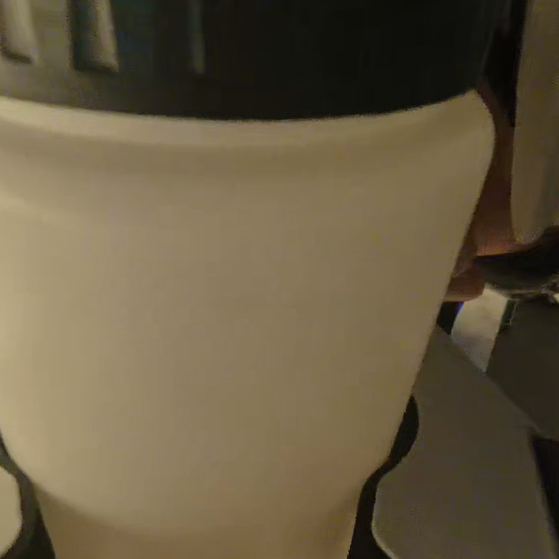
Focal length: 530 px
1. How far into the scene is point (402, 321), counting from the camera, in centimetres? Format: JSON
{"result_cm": 6.4}
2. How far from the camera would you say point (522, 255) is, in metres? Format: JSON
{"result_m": 0.186}
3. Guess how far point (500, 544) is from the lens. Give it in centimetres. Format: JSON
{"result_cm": 7.1}
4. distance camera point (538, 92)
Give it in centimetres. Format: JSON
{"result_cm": 7.7}
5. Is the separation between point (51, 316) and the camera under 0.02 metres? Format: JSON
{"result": false}
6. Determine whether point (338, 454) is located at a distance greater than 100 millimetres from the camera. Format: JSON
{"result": false}
